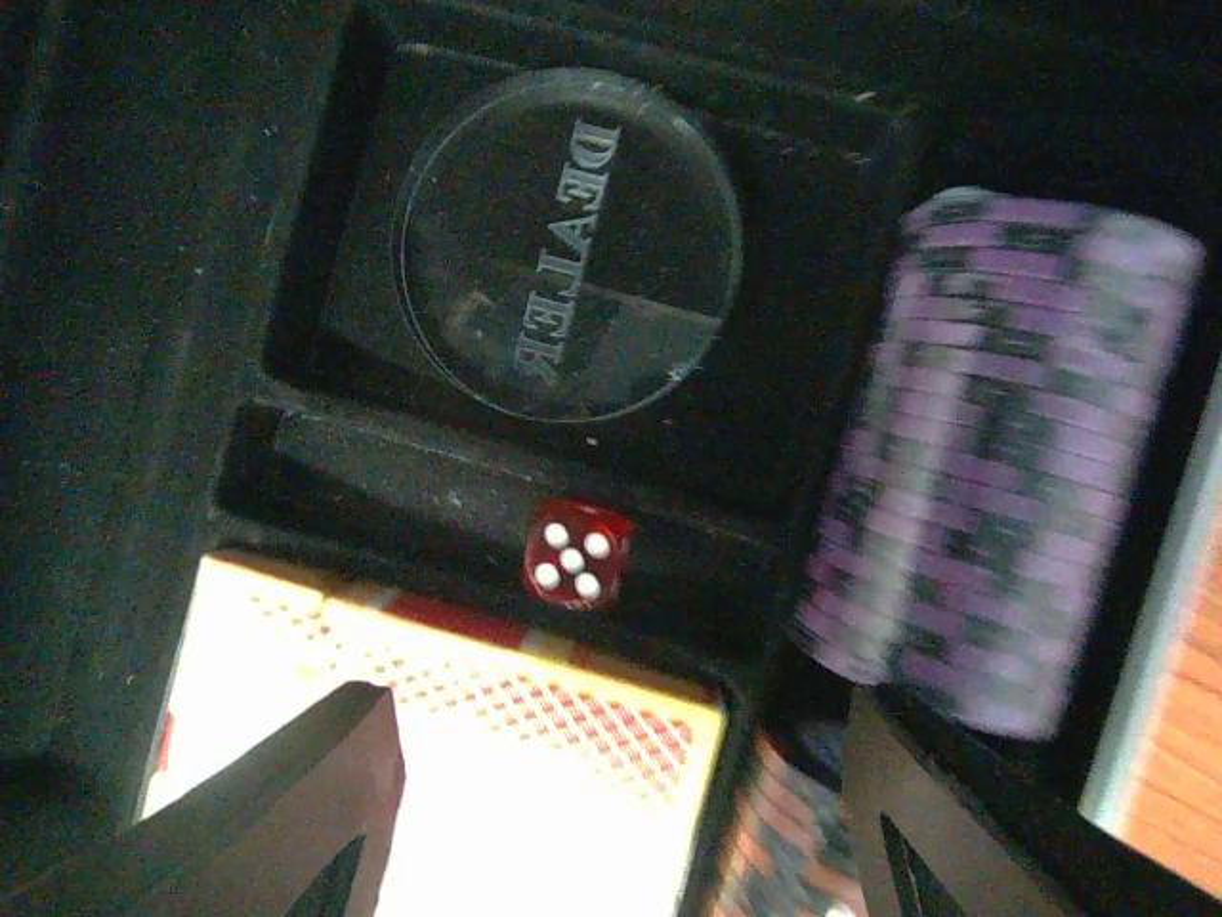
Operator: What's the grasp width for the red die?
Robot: 0.6 inches wide.
